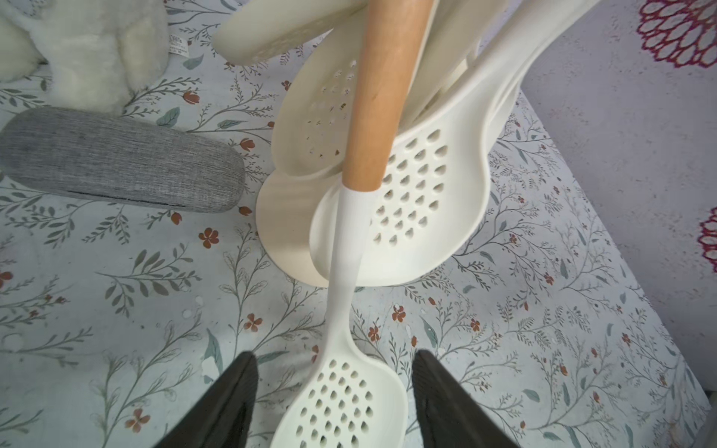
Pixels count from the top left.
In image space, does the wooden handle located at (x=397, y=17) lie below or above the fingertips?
Above
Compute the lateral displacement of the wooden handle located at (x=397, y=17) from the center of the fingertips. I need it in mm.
Right: 15 millimeters
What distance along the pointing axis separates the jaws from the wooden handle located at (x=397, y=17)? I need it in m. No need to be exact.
0.02 meters
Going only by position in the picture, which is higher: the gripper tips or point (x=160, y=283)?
Point (x=160, y=283)
